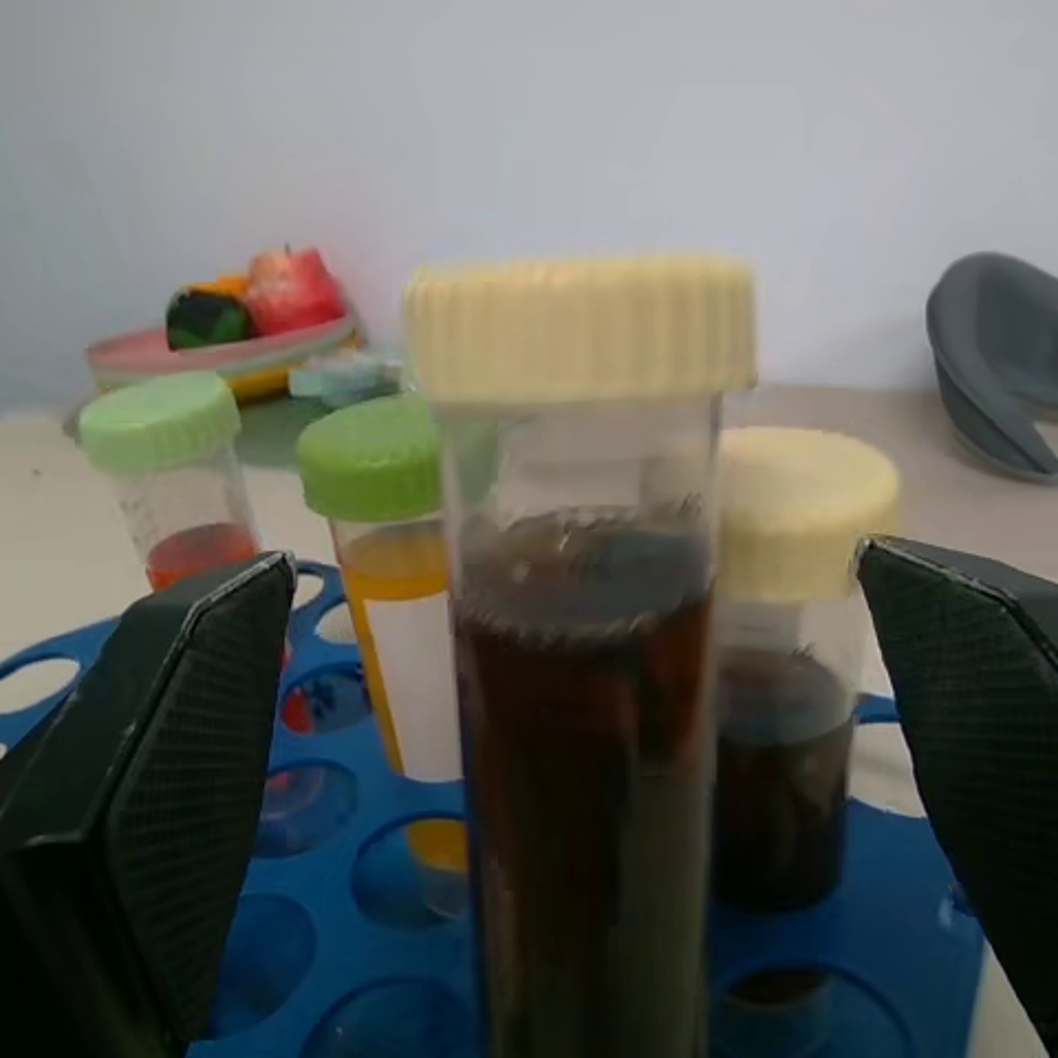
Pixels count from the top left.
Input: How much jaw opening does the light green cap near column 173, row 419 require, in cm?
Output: 3.4 cm
